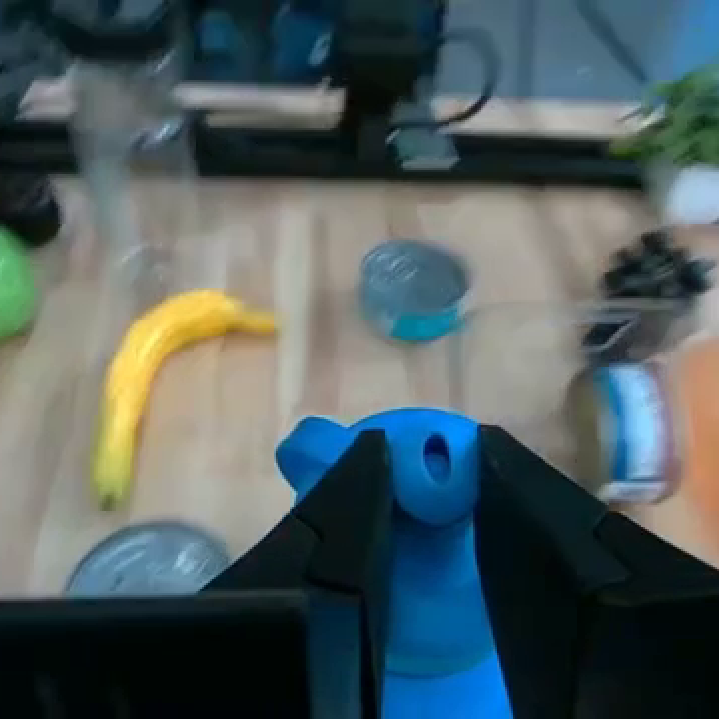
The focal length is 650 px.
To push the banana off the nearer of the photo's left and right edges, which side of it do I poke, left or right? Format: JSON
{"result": "right"}

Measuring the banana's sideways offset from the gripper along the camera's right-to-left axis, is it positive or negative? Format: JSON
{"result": "positive"}

